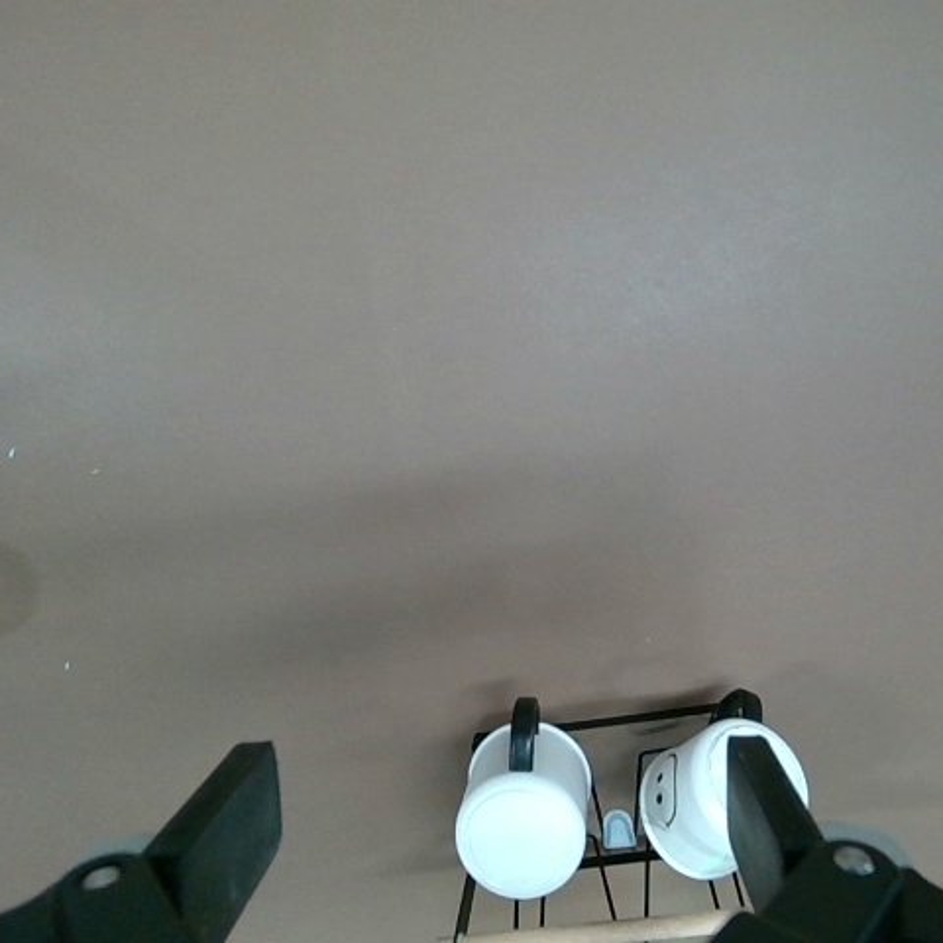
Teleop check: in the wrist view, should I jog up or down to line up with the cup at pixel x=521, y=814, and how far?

8 in down.

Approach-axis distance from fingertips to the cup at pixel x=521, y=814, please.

13 in.

